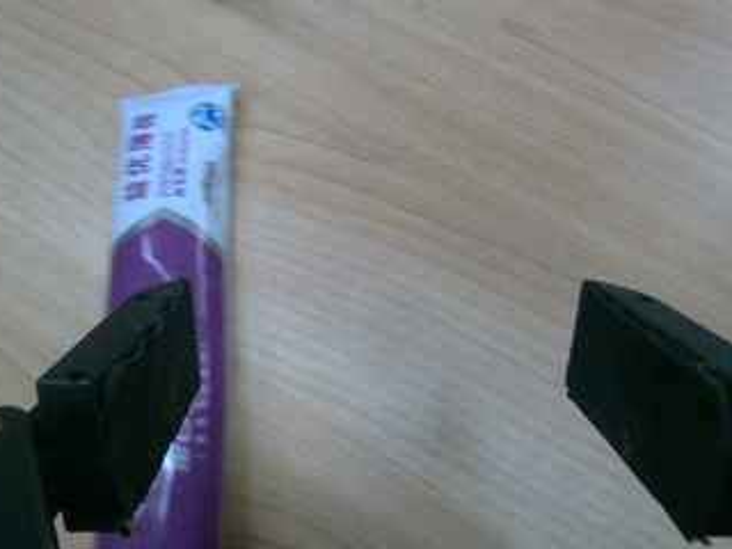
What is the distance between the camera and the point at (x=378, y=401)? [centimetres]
15.2 centimetres

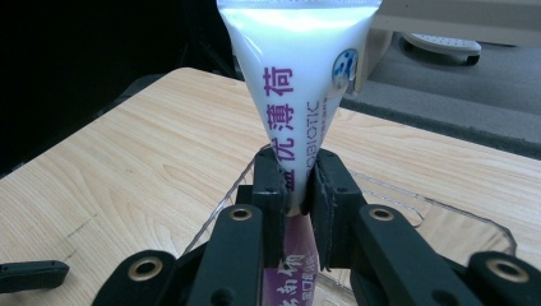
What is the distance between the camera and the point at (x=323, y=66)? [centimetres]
7.0 centimetres

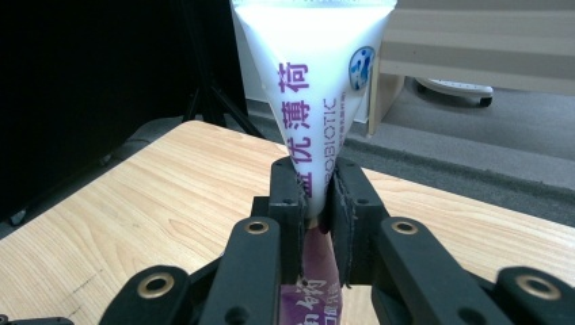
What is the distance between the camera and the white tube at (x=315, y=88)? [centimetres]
7.2 centimetres

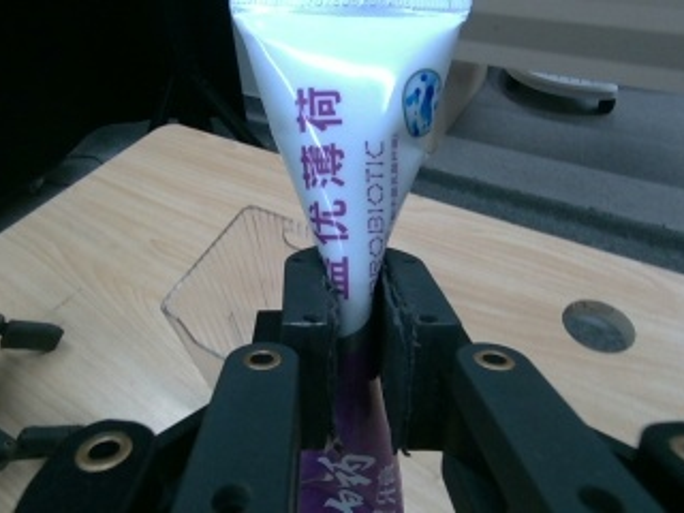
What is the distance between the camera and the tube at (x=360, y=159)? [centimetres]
7.7 centimetres

